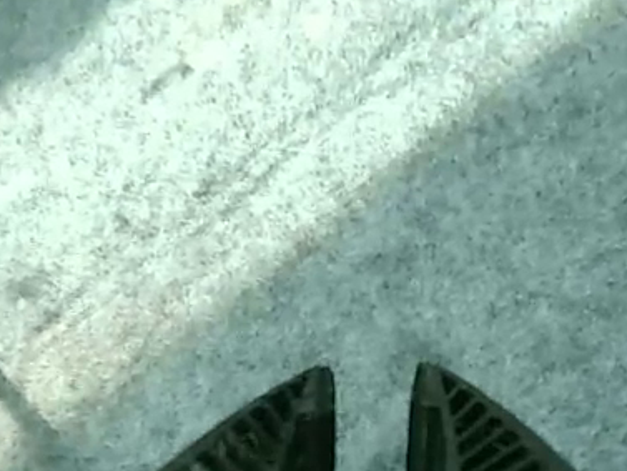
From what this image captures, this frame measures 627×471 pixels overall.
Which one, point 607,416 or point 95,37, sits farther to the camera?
point 95,37

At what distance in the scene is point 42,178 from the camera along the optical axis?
204mm

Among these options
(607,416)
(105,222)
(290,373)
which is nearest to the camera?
(607,416)

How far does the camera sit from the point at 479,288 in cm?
16.1

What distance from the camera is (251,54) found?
195 millimetres

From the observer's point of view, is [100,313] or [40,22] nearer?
[100,313]

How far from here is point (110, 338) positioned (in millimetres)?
185

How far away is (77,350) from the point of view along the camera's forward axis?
187mm

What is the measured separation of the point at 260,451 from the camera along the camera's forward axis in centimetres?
10.8

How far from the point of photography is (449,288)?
0.536 ft

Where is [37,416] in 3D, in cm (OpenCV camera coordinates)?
(-6.5, 4.3, 18.5)

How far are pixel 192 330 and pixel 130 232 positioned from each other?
0.031 metres

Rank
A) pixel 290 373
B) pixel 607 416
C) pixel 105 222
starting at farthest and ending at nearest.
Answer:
pixel 105 222
pixel 290 373
pixel 607 416

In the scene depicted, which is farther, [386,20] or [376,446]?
[386,20]

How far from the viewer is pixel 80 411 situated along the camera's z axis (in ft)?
0.598

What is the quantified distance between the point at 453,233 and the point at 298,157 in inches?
1.69

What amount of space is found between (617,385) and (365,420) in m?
0.054

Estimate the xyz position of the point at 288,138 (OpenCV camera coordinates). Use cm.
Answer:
(-0.6, -2.4, 18.6)

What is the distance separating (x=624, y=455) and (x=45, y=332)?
0.137m

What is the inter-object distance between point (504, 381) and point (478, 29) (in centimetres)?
8.4

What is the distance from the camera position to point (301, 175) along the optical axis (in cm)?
18.2

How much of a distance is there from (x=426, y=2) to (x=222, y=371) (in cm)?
10.2

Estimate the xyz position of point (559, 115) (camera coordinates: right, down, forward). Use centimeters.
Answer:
(5.6, -2.7, 16.6)
